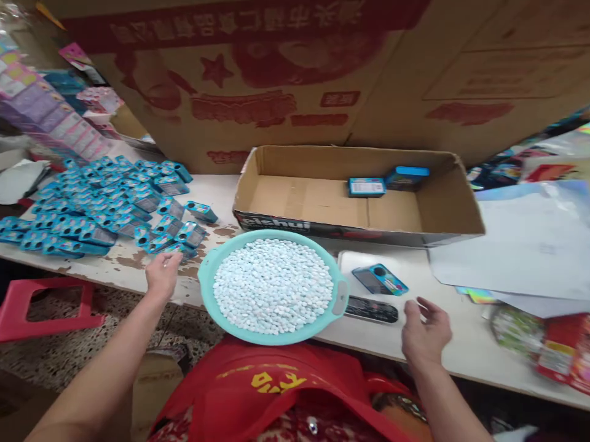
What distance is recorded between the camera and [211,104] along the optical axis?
40.9 cm

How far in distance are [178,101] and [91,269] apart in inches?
26.14

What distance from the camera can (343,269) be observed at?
54.1 centimetres

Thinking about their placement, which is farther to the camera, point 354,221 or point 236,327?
point 354,221

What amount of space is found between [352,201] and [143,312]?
0.655 metres

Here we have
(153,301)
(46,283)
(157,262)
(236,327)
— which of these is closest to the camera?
(153,301)

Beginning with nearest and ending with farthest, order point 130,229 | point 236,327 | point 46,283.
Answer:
point 236,327 → point 130,229 → point 46,283

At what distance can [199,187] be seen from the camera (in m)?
0.651

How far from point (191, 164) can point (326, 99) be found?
17.96 inches

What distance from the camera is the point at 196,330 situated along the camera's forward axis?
37.26 inches

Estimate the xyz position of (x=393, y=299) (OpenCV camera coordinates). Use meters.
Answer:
(0.223, 0.246, 0.528)

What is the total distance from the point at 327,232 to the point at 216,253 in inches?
11.14

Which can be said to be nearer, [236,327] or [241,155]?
[236,327]

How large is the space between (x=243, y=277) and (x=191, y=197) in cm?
41.1

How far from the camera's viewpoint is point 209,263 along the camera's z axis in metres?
0.425

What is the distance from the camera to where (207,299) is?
0.389 meters

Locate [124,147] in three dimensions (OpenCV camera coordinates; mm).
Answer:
(-738, -429, 698)

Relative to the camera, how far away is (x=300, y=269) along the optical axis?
0.471m

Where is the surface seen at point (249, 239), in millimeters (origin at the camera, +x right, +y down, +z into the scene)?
(-119, 63, 494)

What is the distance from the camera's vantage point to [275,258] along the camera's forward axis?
1.640 ft

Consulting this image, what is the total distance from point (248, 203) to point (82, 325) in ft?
4.157

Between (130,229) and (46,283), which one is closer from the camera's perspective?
(130,229)

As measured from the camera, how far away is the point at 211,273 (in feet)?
1.402
